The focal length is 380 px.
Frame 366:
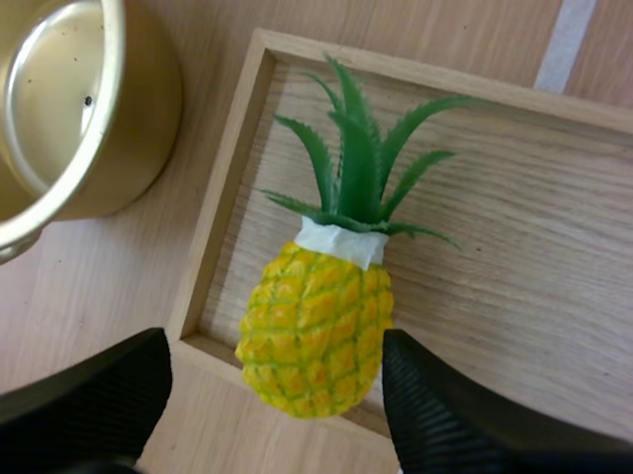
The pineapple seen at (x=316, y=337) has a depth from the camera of 12.5 centimeters.
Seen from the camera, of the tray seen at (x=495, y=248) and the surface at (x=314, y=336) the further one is the tray seen at (x=495, y=248).
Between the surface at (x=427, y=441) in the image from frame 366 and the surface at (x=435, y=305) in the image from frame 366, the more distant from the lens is the surface at (x=435, y=305) in the image from frame 366.
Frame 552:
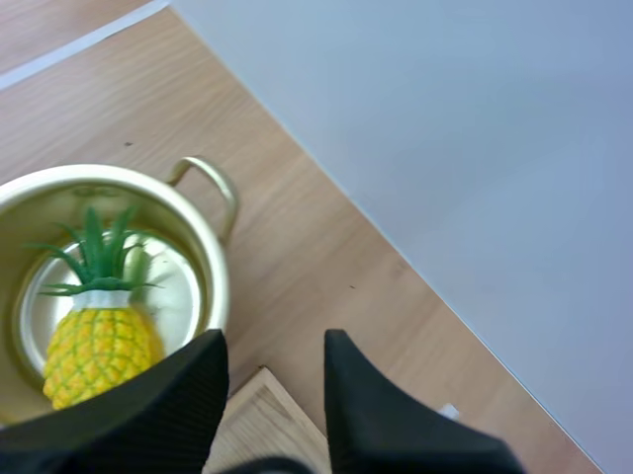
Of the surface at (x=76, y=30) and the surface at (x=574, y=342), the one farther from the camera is the surface at (x=76, y=30).
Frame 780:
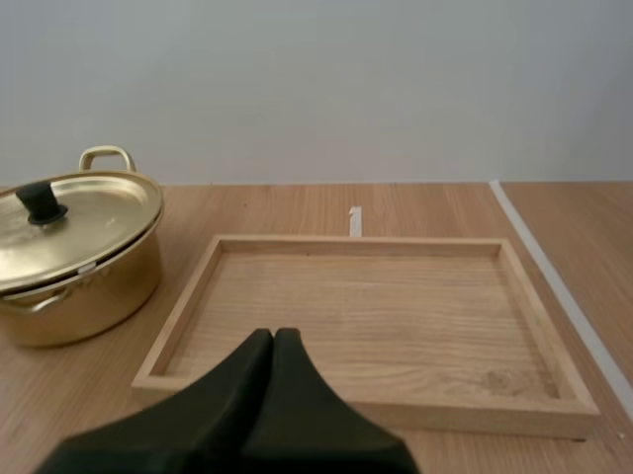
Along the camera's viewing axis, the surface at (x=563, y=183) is 44.5 centimeters out.
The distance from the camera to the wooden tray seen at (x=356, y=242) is 33.6 centimeters.
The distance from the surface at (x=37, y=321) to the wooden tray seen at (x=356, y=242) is 24.2 centimeters.
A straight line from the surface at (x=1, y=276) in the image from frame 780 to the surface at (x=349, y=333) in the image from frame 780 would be 23.0 centimeters long.
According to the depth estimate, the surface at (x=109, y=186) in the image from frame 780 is 34.5 centimeters from the camera.
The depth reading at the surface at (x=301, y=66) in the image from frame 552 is 27.1 centimeters.
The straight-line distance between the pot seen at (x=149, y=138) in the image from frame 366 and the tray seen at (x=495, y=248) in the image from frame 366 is 16.6 centimeters.
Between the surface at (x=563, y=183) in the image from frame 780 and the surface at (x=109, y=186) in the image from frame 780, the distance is 48.7 centimeters.
